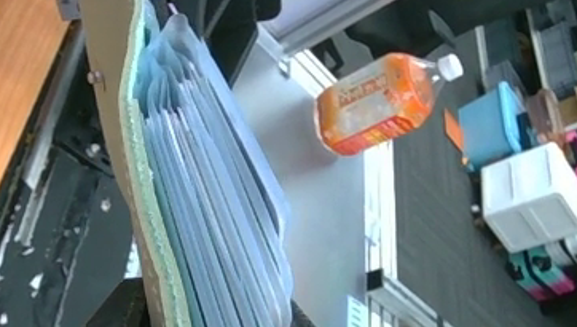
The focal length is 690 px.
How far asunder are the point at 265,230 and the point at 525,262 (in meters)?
4.569

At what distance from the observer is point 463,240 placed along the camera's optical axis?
12.660 feet

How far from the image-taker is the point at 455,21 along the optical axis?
2.605 m

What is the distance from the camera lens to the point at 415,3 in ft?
8.424

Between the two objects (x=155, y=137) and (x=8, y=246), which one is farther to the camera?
(x=8, y=246)

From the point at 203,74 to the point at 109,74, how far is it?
0.017 m

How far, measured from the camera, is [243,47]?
22.9cm

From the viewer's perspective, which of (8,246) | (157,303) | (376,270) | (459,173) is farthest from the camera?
(459,173)

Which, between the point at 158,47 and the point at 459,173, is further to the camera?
the point at 459,173

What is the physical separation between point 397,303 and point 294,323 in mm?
878

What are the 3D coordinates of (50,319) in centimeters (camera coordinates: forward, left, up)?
(51.5, 18.7, -12.2)

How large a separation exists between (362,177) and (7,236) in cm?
64.4

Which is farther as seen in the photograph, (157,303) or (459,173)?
(459,173)

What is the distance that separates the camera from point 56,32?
64.3cm

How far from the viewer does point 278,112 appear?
93.2 centimetres

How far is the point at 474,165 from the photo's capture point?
444.9cm

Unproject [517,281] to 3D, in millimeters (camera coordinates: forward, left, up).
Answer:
(4355, -1395, -733)

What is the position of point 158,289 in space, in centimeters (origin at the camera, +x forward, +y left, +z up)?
(10.5, 2.0, -2.0)

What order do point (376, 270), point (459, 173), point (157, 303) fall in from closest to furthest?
point (157, 303)
point (376, 270)
point (459, 173)

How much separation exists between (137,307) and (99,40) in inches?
1.97

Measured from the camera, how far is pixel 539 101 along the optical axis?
4873 millimetres

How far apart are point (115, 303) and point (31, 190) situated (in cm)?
45.9

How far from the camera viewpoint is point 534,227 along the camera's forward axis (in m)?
4.115
